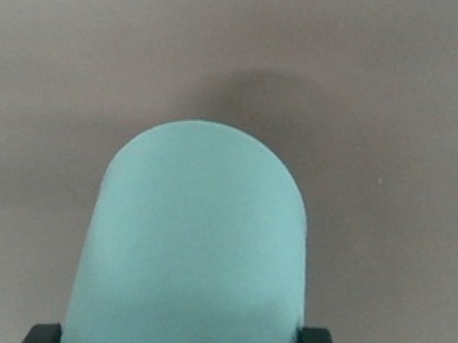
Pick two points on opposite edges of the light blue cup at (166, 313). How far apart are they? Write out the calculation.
Actual span ≈ 5.7 cm
Endpoints: (68, 308), (302, 322)
Apparent span = √((302 − 68)² + (322 − 308)²) = 234 px
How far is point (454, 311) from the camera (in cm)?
32.0
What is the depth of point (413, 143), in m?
0.277
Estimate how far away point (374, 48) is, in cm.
25.8
